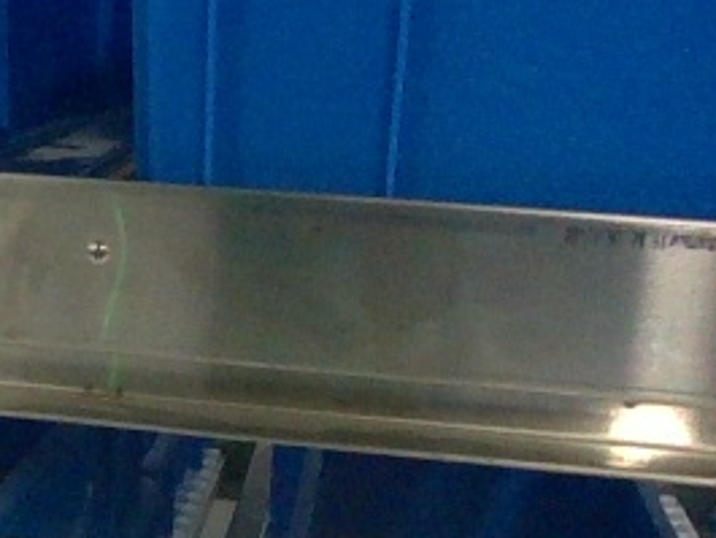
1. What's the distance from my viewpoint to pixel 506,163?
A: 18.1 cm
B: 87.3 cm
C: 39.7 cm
C
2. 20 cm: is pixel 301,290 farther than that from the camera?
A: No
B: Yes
B
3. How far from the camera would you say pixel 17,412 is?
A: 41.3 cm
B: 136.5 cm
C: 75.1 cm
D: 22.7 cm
A
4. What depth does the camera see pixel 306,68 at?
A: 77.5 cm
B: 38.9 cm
B
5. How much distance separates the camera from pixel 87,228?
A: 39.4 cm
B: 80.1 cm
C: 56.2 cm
A
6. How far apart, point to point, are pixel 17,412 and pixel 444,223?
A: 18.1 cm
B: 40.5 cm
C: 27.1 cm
A
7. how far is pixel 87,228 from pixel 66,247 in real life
1.2 cm
